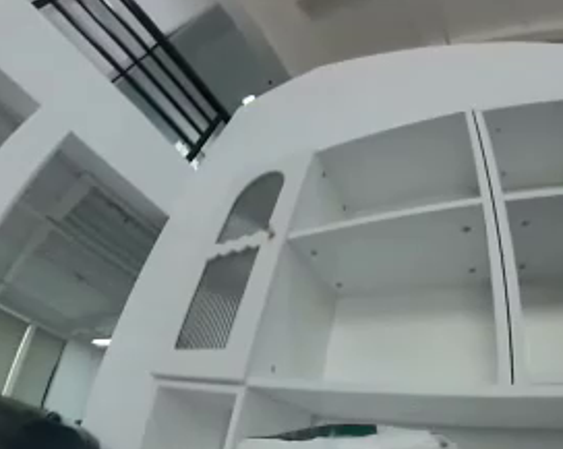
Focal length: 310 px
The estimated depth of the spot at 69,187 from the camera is 215.5 cm.
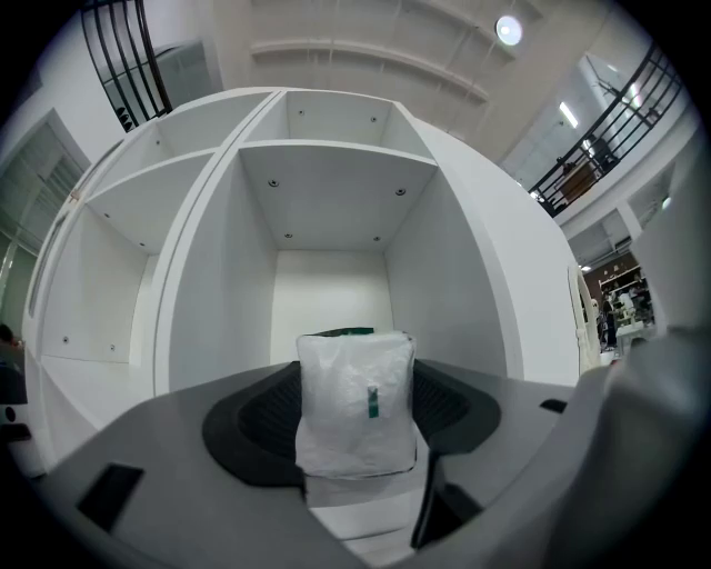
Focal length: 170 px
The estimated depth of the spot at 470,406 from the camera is 4.2 cm.
